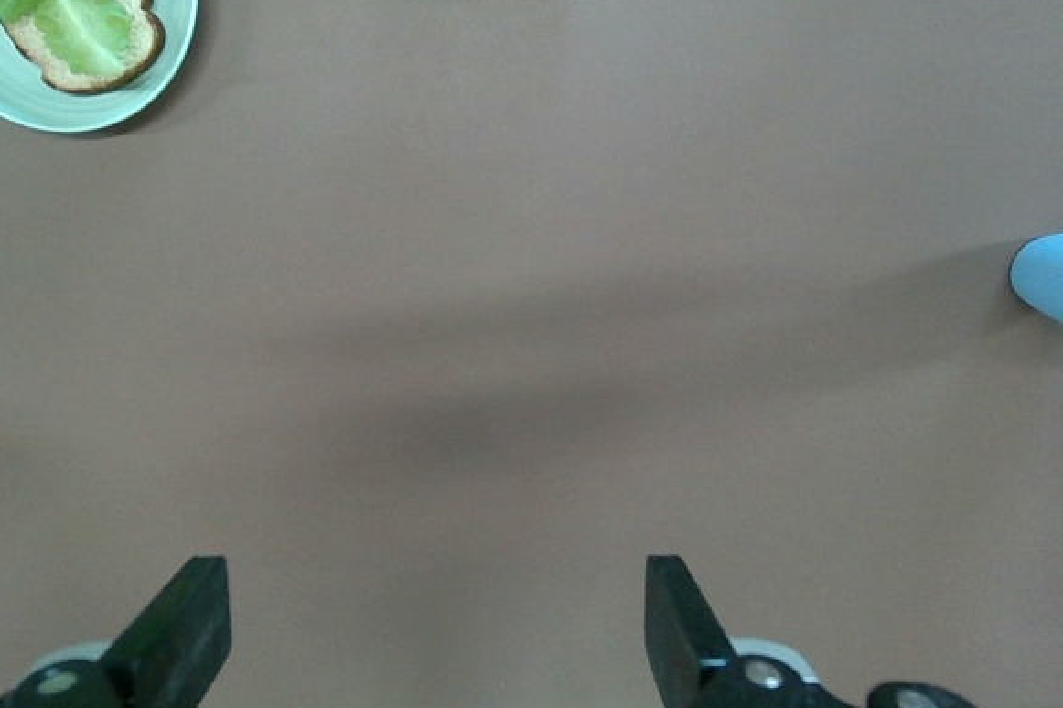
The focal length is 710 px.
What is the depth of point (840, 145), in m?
0.523
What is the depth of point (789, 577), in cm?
59.8
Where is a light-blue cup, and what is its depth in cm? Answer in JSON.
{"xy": [1036, 269], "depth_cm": 51.3}
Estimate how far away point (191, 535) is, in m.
0.593
